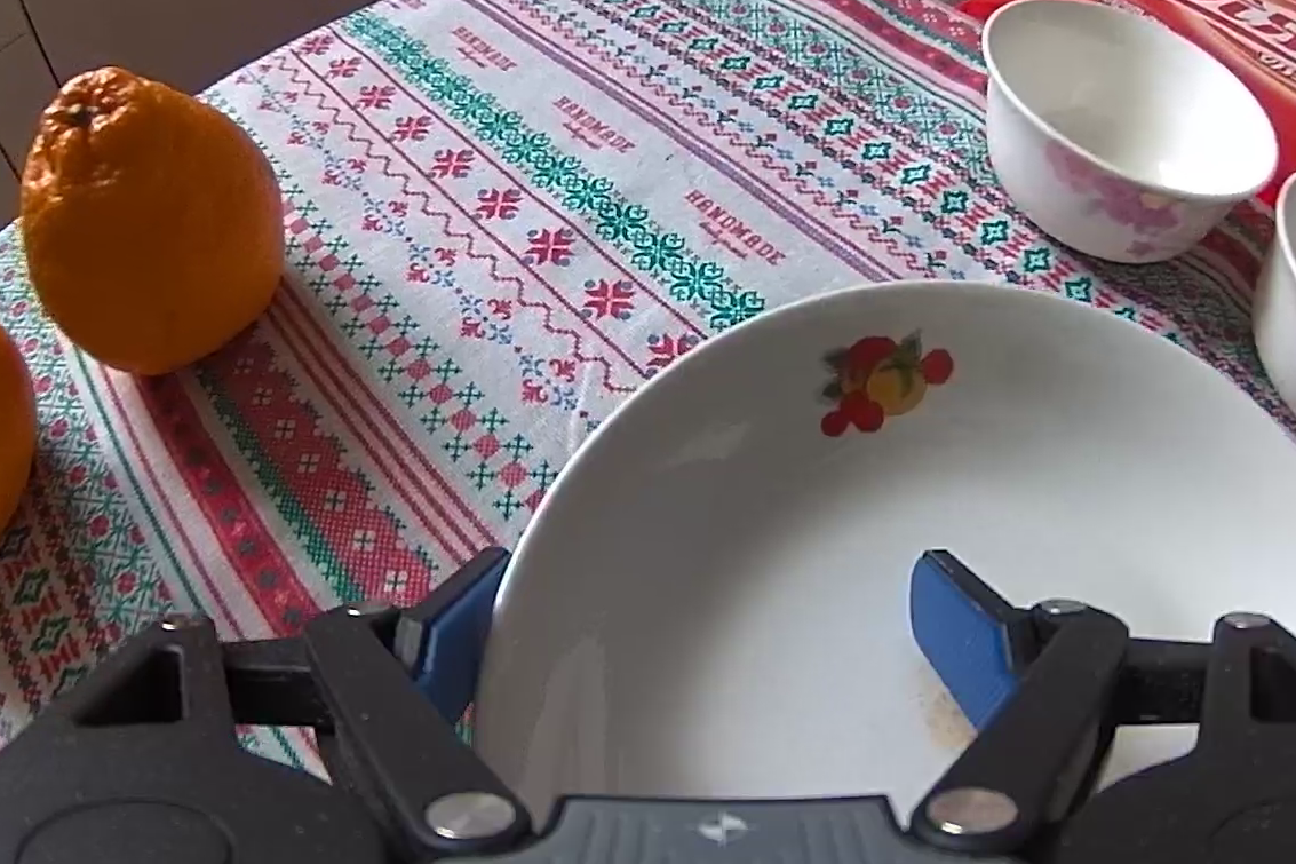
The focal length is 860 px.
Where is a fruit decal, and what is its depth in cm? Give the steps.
Position in the image: (880, 375)
Edge pixels: (879, 337), (890, 415)
Size in the image = √((890 − 879)² + (415 − 337)²) = 79 px
Real size ≈ 1.6 cm
Depth = focal length × real size / size in the image = 860 × 1.6 / 79 = 17.4 cm
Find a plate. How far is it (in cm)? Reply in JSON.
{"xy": [702, 608], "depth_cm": 14.9}
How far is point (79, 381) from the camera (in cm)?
21.9
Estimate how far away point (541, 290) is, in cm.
25.2
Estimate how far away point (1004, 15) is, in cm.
27.1
